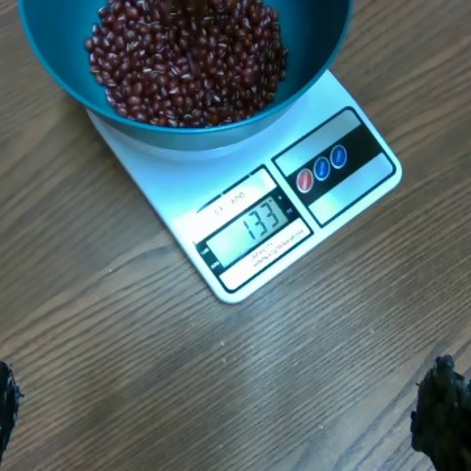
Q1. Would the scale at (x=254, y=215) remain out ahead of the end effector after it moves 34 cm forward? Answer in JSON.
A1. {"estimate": false}

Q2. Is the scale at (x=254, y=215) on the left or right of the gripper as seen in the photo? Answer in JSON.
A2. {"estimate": "right"}

